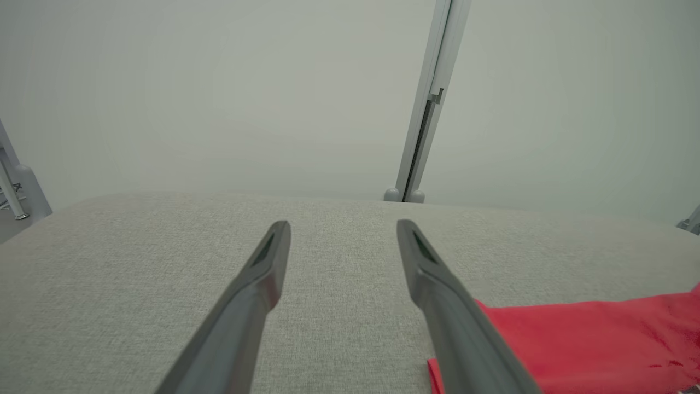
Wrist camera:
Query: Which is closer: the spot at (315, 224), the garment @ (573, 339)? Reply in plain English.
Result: Of the garment @ (573, 339) and the spot at (315, 224), the one nearer the lens is the garment @ (573, 339).
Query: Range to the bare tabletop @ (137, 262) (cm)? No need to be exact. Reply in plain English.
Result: The bare tabletop @ (137, 262) appears at a camera distance of 24 cm.
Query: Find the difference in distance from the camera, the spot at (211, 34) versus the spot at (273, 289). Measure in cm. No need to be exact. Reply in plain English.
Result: The extra depth of the spot at (211, 34) over the spot at (273, 289) is 46 cm.
